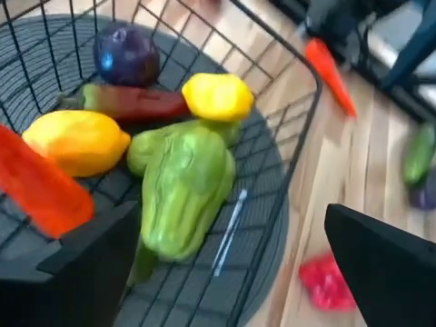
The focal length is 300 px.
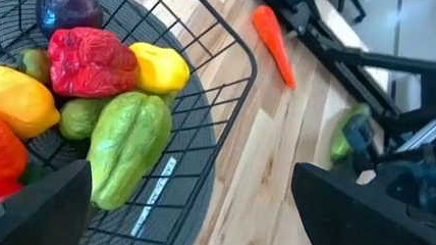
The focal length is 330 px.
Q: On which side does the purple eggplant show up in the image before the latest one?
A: left
